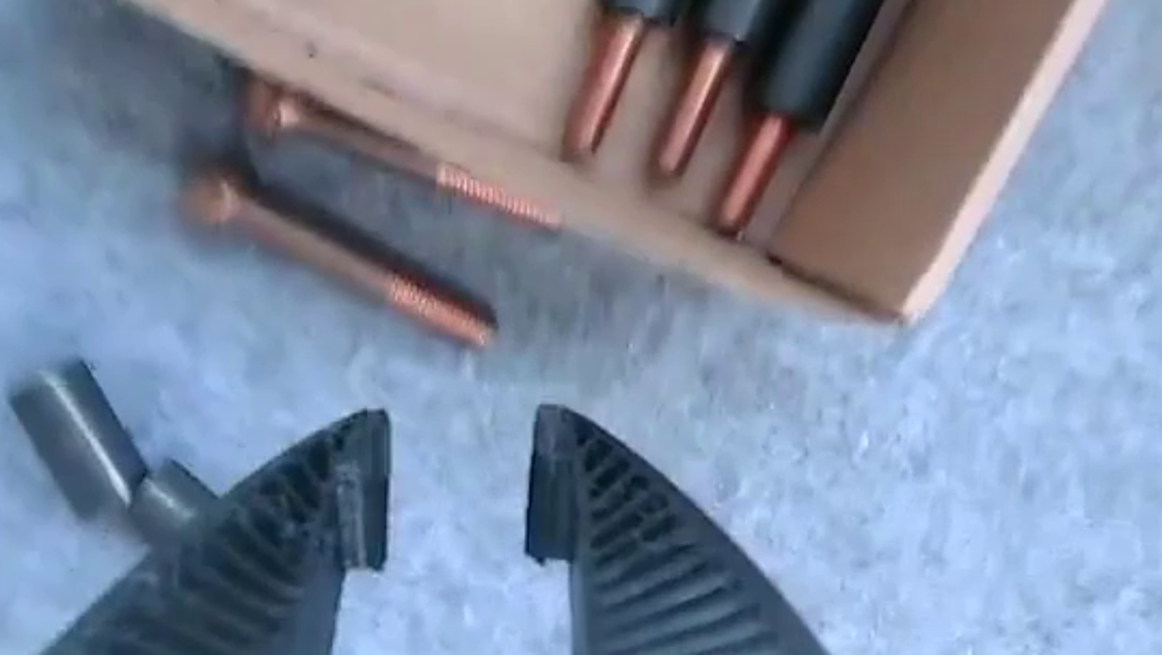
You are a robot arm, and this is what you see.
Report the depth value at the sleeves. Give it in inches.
8.8in from the camera.
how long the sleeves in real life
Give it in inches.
Maybe 1.5in.
